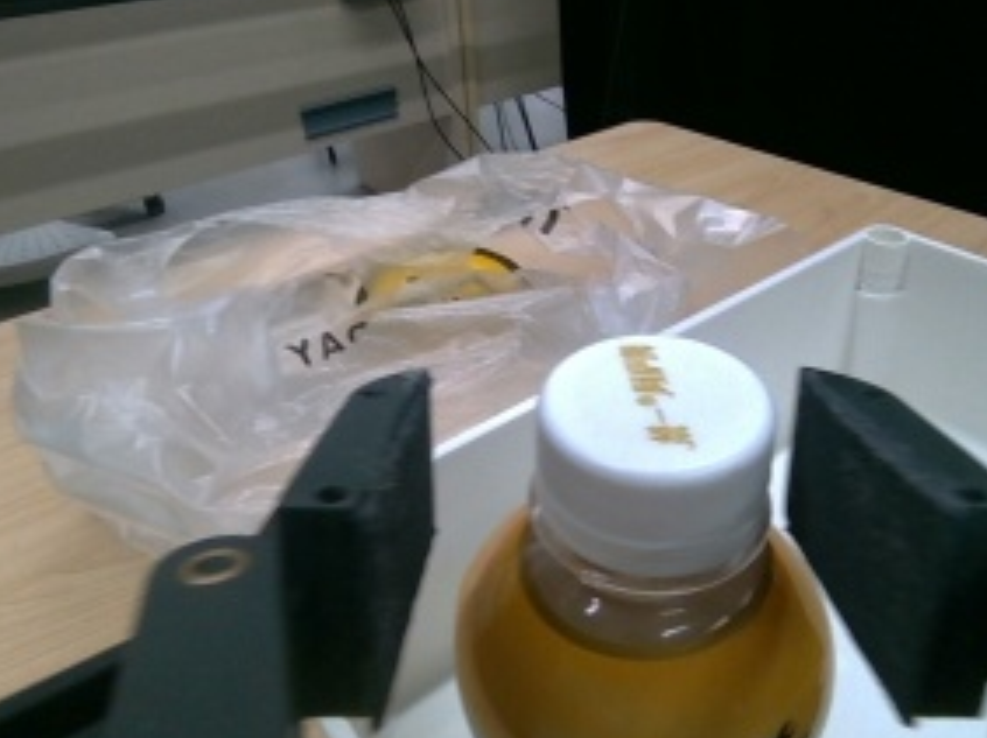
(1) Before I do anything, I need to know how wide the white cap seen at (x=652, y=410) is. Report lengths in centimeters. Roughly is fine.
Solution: 2 centimetres
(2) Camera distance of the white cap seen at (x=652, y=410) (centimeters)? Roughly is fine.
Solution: 8 centimetres
